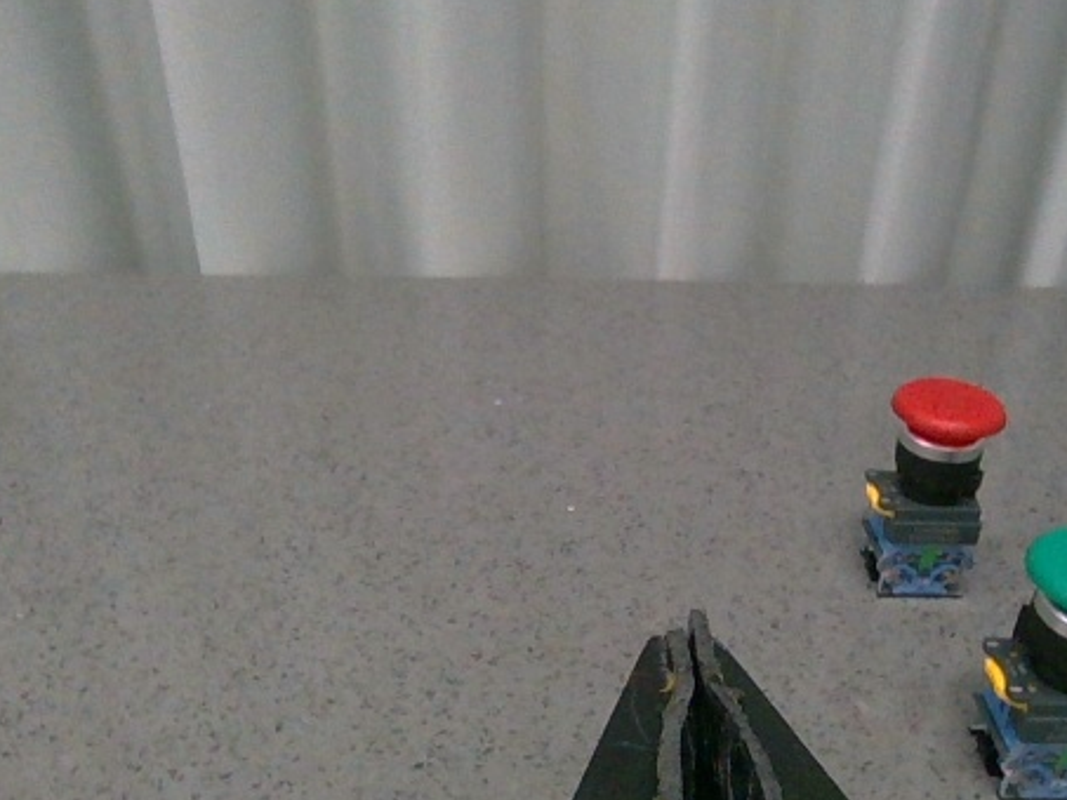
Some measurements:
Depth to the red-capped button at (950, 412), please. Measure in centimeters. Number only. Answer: 31.7
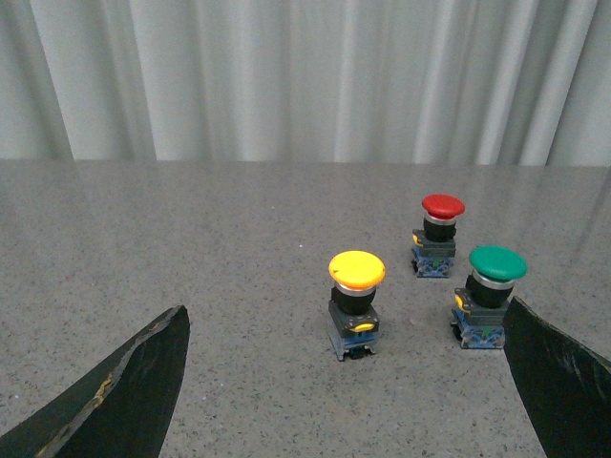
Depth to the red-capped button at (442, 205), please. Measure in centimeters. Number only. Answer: 34.4
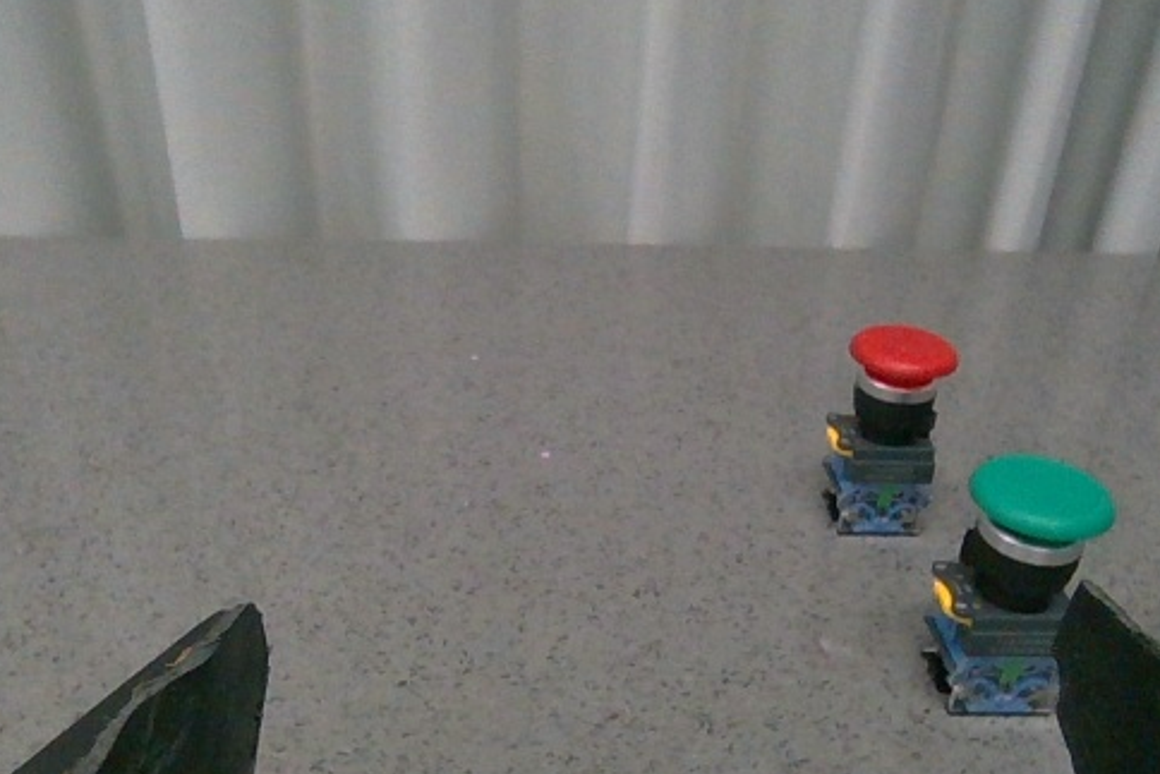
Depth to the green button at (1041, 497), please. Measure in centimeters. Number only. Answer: 26.2
